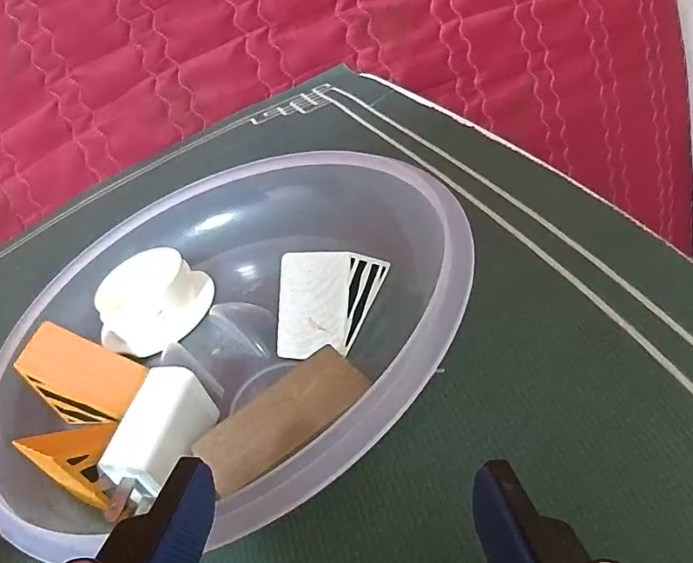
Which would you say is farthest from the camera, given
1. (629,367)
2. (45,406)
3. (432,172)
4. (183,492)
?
(432,172)

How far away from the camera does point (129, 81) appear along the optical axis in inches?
18.88

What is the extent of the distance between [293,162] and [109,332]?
12.8 cm

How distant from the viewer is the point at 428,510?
14.3cm

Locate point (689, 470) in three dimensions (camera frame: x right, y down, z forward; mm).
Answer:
(98, 51, 122)

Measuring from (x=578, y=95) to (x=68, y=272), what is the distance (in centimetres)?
60.8

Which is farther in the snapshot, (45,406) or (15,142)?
(15,142)

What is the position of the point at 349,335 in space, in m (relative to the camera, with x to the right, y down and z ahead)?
(0.001, 0.020, 0.199)

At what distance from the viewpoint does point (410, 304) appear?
19.8 centimetres

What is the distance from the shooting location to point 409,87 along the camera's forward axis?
0.56m

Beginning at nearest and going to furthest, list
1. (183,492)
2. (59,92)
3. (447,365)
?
1. (183,492)
2. (447,365)
3. (59,92)

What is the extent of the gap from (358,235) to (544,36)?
18.57 inches

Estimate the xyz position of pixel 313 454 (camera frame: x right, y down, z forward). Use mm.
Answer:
(-8, 42, 125)

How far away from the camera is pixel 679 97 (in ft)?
2.16

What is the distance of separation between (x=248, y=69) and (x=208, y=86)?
0.04 m

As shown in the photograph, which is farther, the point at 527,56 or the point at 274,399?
the point at 527,56

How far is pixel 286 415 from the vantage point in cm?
16.5

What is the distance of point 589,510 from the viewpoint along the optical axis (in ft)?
0.41

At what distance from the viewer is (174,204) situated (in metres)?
0.29

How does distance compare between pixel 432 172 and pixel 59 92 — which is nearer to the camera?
pixel 432 172

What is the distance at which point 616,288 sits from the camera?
0.19 metres

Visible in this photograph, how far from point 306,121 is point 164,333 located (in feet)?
0.84

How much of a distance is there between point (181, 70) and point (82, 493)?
446 mm
